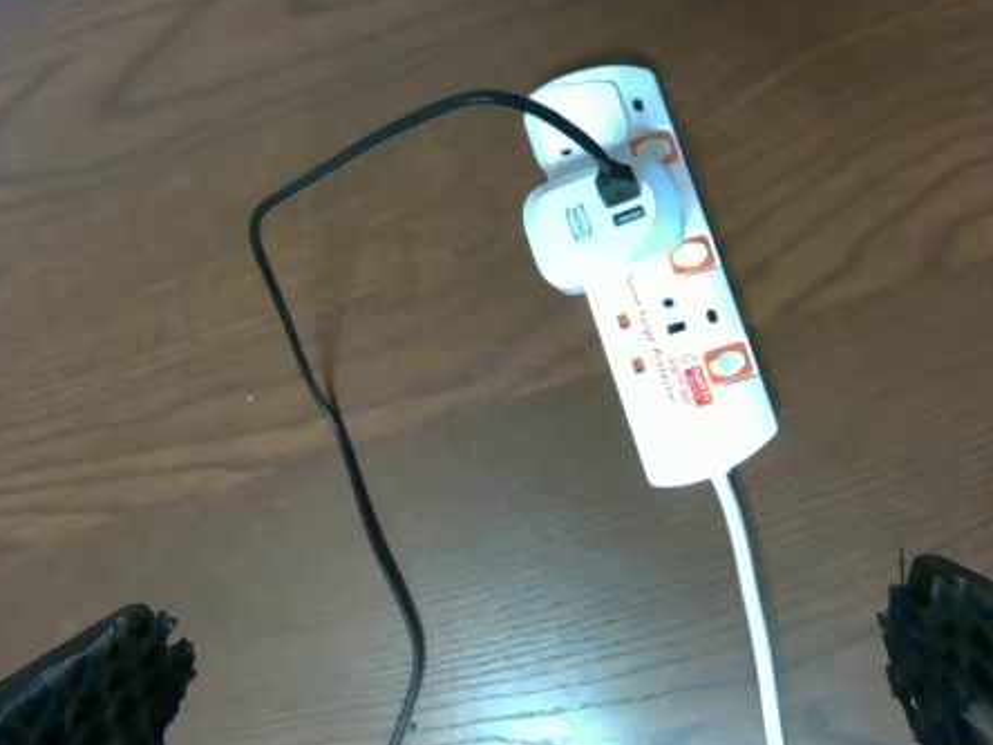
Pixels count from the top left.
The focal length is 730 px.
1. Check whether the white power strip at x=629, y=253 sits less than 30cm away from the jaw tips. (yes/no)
Yes
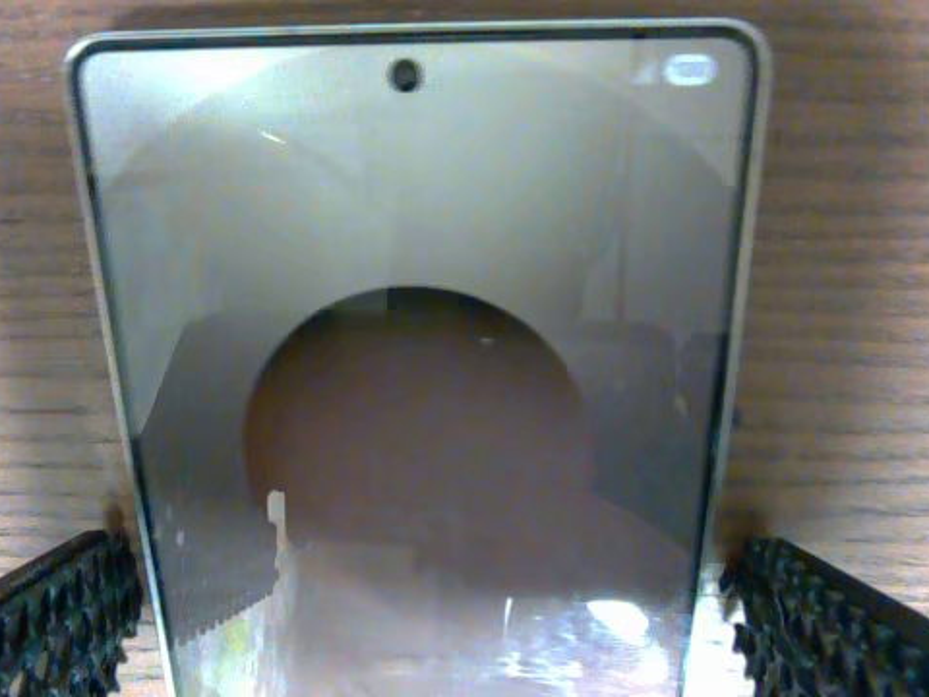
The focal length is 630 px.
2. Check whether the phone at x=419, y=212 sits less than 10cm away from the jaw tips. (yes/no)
Yes
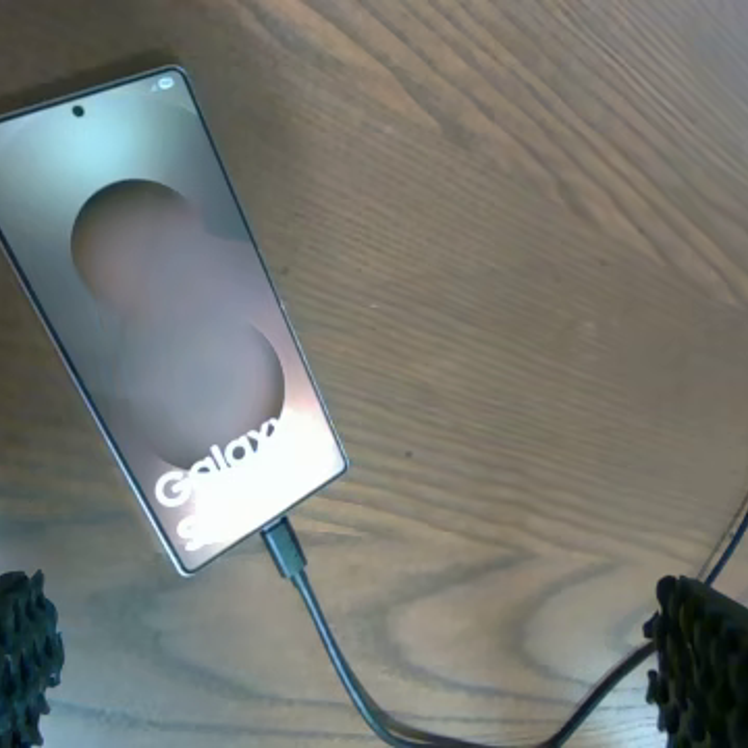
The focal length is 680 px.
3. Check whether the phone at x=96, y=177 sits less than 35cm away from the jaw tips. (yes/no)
Yes
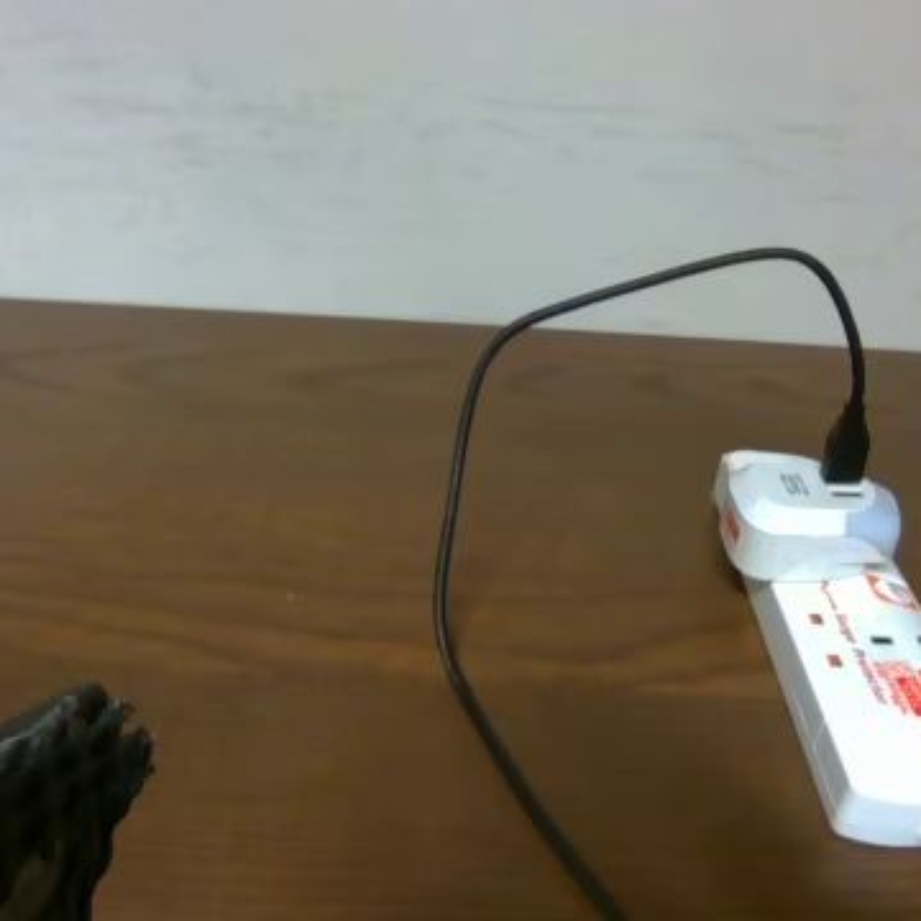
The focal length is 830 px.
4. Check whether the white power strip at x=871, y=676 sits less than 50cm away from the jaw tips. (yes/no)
Yes
